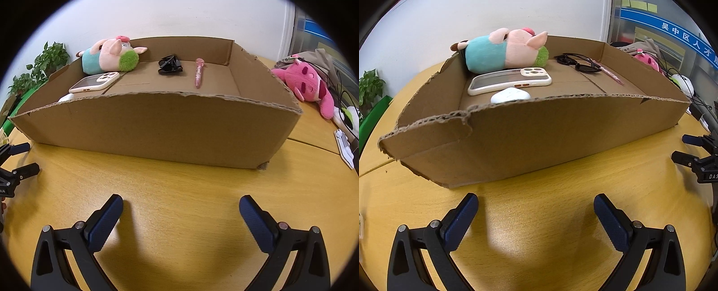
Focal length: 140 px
Q: please estimate depth for the cream case at [509, 82]
(in inches) Reply in plain English.
A: The camera is 8.5 in from the cream case at [509, 82].
Q: Of the pig plush at [502, 51] and the pink pen at [611, 75], is the latter farther from the camera? Reply YES or NO.
A: YES.
Q: Estimate the distance from the camera to the shallow cardboard box at [530, 139]. (in inches) Reply in plain English.
A: The shallow cardboard box at [530, 139] sits about 3.3 in away.
Q: How far back from the lens is the surface at [589, 176], in inches? Reply in plain English.
A: Roughly 5.2 in from the viewpoint.
Q: Of the two, the surface at [635, 143] and the surface at [522, 56], which is closest to the camera? Reply in plain English.
A: The surface at [635, 143] is closer to the camera.
Q: What is the depth value of the surface at [460, 216], in inches? Reply in plain English.
A: Roughly 3.1 in.
